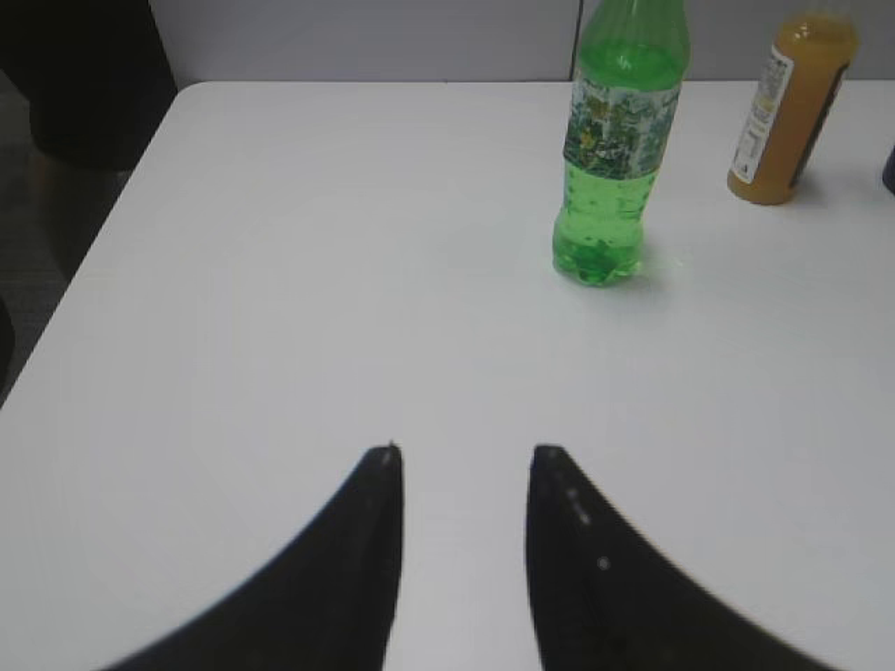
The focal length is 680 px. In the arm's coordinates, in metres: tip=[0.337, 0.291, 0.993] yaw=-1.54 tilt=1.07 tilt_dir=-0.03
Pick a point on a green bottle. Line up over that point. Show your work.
Green bottle: at (635, 41)
Going straight down, the gripper lands: below the image
Gap right in the image ~ 0.104 m
Gap up in the image ~ 0.304 m
Image right, in the arm's axes = (cos(yaw), sin(yaw)) = (cos(-1.54), sin(-1.54)) = (0.031, -1.000)
Image up, in the arm's axes = (-sin(yaw), cos(yaw)) = (1.000, 0.031)
Move = gap right * image right + gap up * image up = 0.104 * (0.031, -1.000) + 0.304 * (1.000, 0.031) = (0.307, -0.095) m
New position = tip + move = (0.337, 0.291) + (0.307, -0.095) = (0.644, 0.196) m
Distance to move = sqrt(0.307**2 + (-0.095)**2) = 0.321 m
Lined up to begin with (within 0.02 m)? 0.321 >= 0.02, so no
